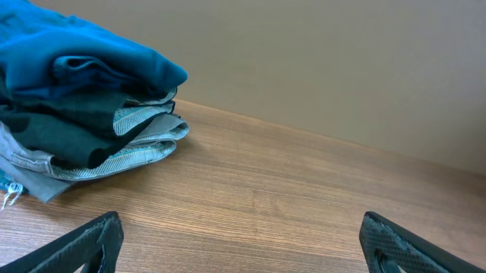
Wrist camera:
From the hand's current position, the blue fabric seen at (51,42) is to the left.
The approach depth from the fingertips to the blue fabric seen at (51,42) is about 7.0 in.
